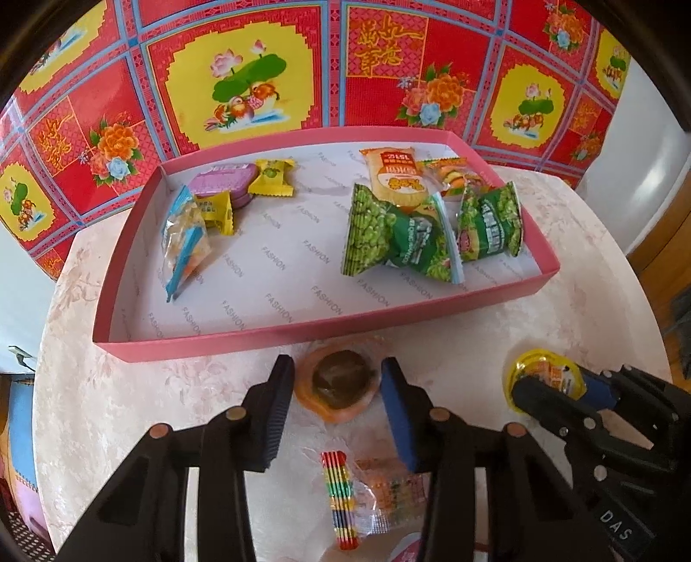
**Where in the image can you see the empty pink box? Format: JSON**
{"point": null}

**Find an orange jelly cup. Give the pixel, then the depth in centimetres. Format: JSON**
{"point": [337, 385], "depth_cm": 11.4}

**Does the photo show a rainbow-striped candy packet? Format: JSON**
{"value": true}

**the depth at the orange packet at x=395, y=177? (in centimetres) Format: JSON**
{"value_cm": 16.9}

